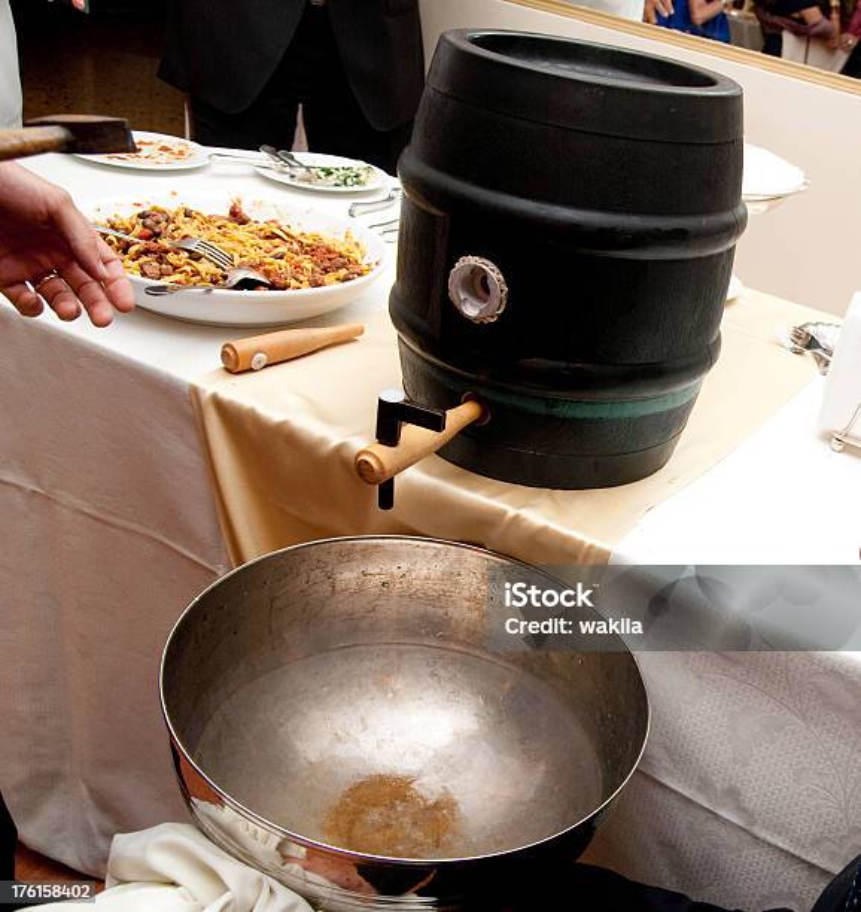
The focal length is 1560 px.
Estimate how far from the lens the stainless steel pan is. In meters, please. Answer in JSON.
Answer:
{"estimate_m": 1.5}
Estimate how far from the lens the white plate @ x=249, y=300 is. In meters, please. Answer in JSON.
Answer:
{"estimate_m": 1.8}
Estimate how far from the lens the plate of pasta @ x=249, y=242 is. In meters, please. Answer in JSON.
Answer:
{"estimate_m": 2.0}
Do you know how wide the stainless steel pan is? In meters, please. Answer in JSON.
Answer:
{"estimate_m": 0.5}
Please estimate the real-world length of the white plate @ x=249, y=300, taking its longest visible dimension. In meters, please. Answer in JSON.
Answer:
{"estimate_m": 0.3}
